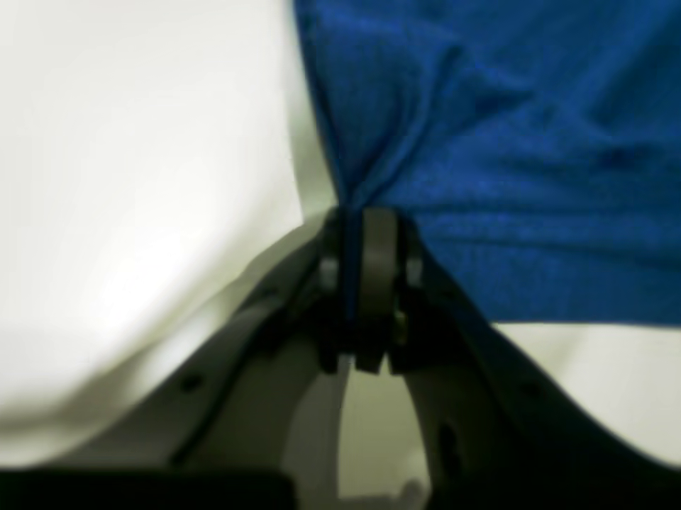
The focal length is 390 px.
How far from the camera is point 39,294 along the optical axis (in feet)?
0.36

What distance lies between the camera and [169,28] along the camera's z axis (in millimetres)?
116

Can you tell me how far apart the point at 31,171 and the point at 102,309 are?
0.135 feet

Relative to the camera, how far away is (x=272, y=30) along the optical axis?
0.12 m

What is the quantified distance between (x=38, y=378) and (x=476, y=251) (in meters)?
0.14

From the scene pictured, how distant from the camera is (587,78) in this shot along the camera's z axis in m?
0.13

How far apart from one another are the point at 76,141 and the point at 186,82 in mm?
34

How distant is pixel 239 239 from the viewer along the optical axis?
0.12 meters

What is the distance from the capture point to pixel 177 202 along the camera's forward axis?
4.62 inches

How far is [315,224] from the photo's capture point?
127mm

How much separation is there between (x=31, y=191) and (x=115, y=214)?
0.069 ft

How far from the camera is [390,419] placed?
13.8cm

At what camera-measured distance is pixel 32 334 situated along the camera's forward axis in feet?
0.36

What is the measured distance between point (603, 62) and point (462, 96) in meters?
0.06

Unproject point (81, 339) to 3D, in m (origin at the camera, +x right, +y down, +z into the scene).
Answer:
(-0.073, 0.024, 0.114)

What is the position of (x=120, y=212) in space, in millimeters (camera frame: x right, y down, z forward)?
(-62, -12, 114)

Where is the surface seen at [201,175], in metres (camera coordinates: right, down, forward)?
(-0.041, -0.024, 0.119)

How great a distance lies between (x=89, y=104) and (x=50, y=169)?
0.068 ft
